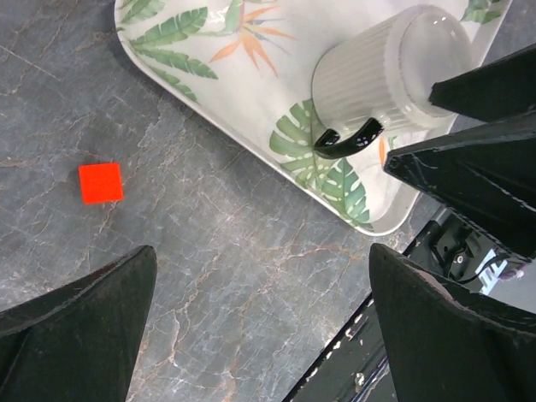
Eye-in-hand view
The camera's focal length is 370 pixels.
- Which object has the larger distance to the gripper's fingertips, the leaf-print tray near (x=231, y=51) or the white ribbed mug near (x=376, y=74)?
- The leaf-print tray
- Toward which side edge of the image should the red square near (x=100, y=175) be moved to line up with the gripper?
- Right
- Would the fingertips overshoot the level of the red square near (x=100, y=175) were the gripper moved 3.8 cm forward along its axis? Yes or no?
- No
- With respect to the red square near (x=100, y=175), does the leaf-print tray near (x=231, y=51) appear down or up in the frame?
- Up
